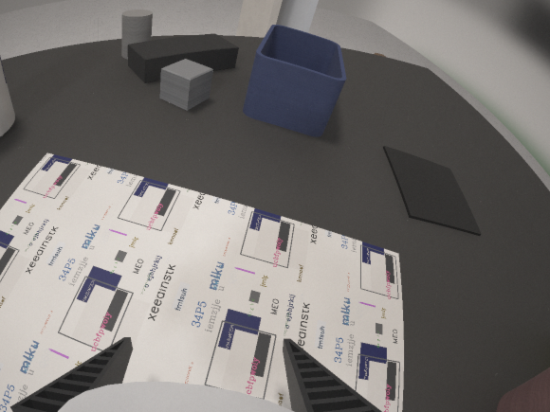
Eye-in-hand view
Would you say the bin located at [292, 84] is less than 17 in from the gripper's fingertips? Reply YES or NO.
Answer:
YES
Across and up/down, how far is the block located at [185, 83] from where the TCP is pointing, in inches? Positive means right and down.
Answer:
(-1.3, -5.2)
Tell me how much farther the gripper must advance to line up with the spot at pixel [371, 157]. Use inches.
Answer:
8.2
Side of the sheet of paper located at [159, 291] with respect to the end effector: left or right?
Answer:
left
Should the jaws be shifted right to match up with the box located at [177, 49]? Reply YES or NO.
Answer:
NO
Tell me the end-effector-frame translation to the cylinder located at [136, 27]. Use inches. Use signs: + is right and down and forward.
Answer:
(-4.2, -8.8, 10.6)
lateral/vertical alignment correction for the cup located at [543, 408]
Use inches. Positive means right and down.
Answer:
(8.1, 2.4)
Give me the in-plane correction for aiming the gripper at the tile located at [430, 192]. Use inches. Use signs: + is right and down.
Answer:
(8.3, -1.5)
